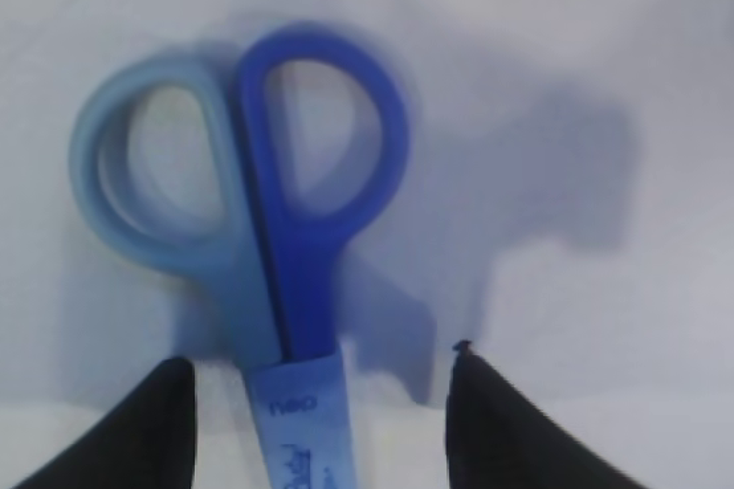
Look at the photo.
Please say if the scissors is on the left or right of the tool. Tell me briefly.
Pretty sure it's left.

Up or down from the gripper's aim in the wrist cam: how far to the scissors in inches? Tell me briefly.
Estimate: 1.1 in up.

